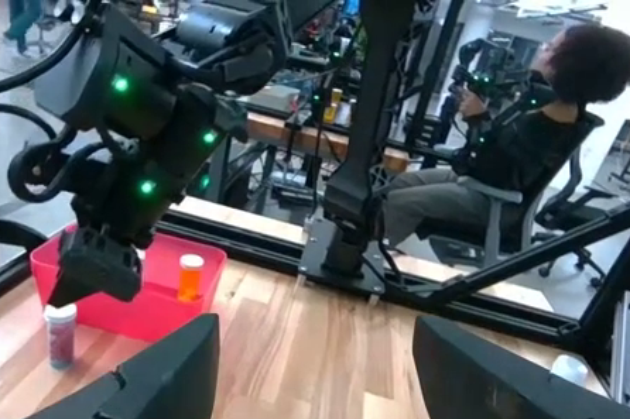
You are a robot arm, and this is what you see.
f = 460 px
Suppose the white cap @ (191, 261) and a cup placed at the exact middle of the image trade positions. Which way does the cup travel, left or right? left
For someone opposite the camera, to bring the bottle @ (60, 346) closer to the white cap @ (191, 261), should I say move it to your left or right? left
